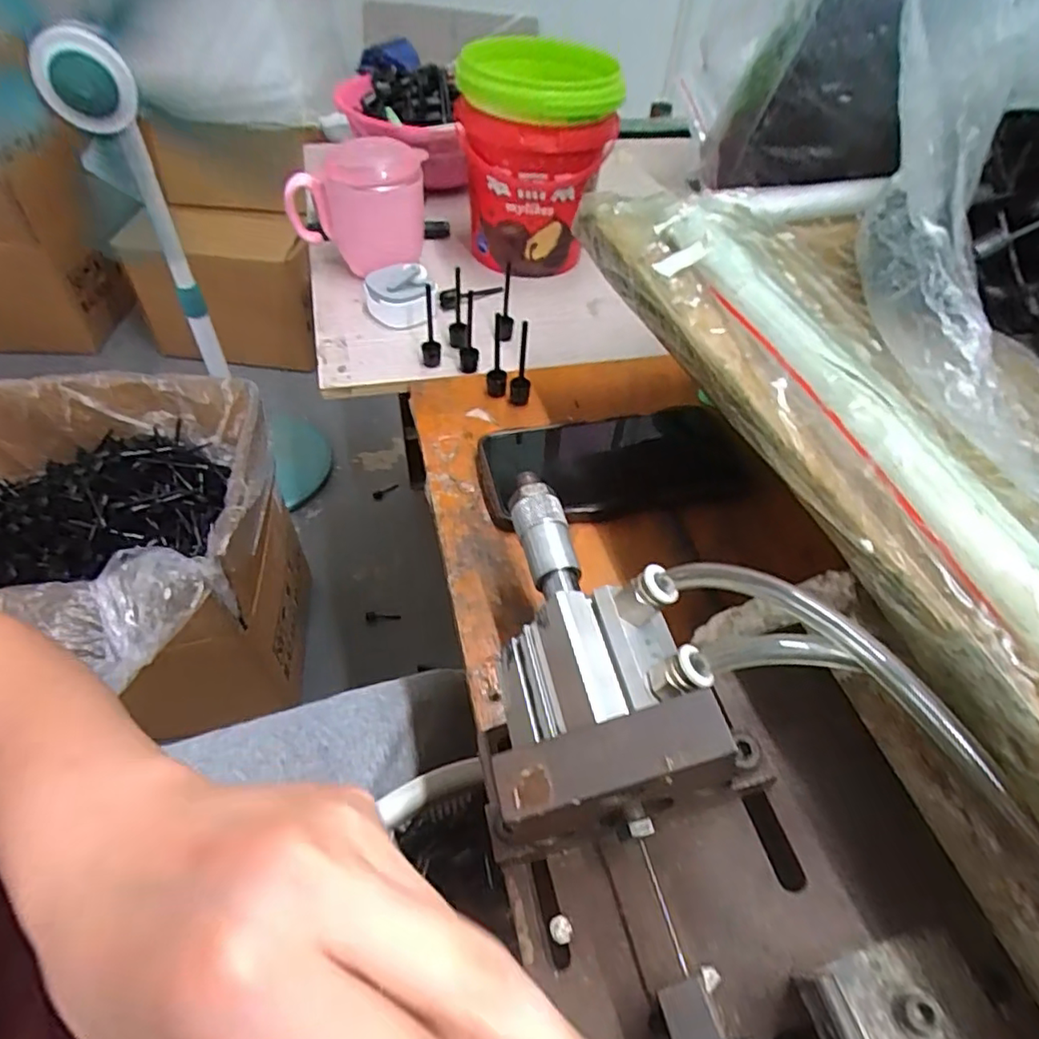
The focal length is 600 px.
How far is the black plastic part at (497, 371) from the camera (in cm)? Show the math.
Endpoints: (497, 314), (497, 398)
Physical size ≈ 5.9 cm
Apparent size = 398 − 314 = 84 px
Distance = focal length × physical size / apparent size = 600 × 5.9 / 84 = 42.1 cm
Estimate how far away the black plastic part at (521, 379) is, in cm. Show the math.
Endpoints: (522, 322), (522, 407)
Physical size ≈ 5.9 cm
Apparent size = 407 − 322 = 85 px
Distance = focal length × physical size / apparent size = 600 × 5.9 / 85 = 41.6 cm
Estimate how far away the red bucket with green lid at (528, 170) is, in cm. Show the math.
Endpoints: (539, 36), (539, 277)
Physical size ≈ 21.2 cm
Apparent size = 277 − 36 = 241 px
Distance = focal length × physical size / apparent size = 600 × 21.2 / 241 = 52.8 cm
